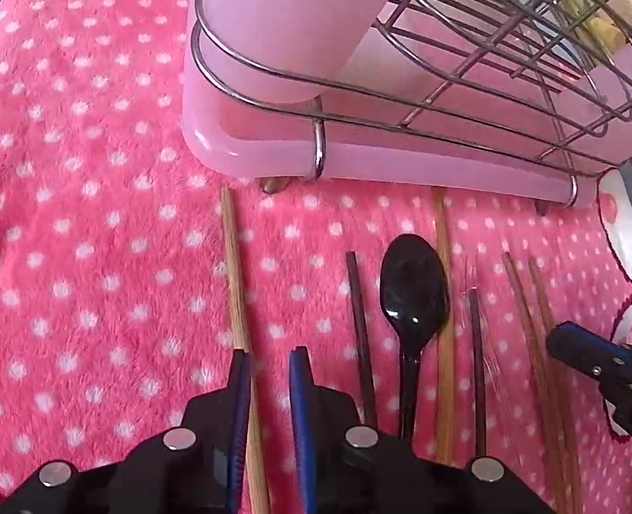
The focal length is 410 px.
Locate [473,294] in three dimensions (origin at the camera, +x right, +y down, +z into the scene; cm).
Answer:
(8.2, 1.9, 19.9)

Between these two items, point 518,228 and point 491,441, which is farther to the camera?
point 518,228

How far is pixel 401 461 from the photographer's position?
7.3cm

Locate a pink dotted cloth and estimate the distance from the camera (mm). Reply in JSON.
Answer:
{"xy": [78, 241], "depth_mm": 140}

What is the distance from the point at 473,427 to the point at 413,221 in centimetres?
11.1

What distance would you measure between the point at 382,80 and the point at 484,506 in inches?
6.49

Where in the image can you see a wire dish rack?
[540,10]

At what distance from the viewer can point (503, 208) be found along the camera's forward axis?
9.20 inches

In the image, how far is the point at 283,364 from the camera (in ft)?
0.523

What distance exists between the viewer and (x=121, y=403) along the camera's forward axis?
0.427 feet

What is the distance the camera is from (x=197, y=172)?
16.8 centimetres

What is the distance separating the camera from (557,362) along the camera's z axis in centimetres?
21.9

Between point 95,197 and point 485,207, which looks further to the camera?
point 485,207

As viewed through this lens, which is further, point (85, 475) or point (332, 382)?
point (332, 382)

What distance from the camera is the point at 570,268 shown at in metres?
0.247

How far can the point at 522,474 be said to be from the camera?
190mm

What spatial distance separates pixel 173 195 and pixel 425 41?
15.1 centimetres

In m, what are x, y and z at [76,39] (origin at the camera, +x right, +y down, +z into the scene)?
(-0.116, -0.110, 0.156)

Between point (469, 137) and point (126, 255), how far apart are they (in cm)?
16.4

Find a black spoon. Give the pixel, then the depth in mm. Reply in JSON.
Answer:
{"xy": [415, 294], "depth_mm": 185}
